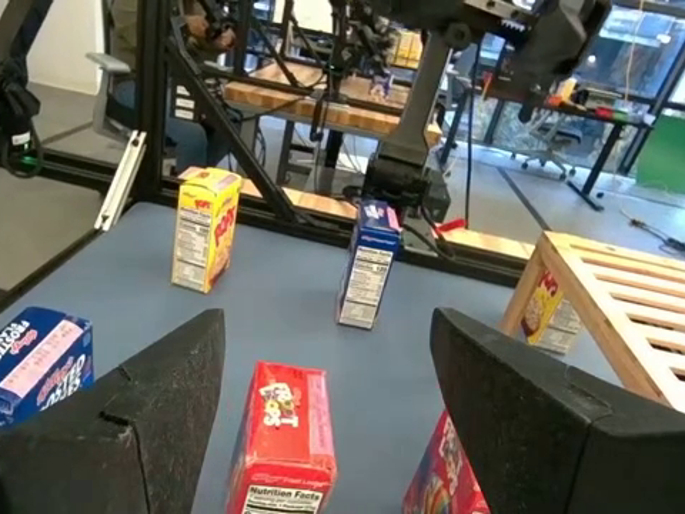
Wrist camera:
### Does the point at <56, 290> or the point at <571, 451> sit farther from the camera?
the point at <56, 290>

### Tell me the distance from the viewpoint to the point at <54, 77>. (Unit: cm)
368.5 centimeters

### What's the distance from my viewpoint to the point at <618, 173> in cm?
492.7 centimeters

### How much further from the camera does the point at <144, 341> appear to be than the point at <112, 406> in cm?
36.5 centimeters

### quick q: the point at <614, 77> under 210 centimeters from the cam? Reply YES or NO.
NO

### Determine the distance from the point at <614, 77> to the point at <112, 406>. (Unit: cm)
531.7 centimeters

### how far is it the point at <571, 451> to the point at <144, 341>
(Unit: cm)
42.6 centimeters

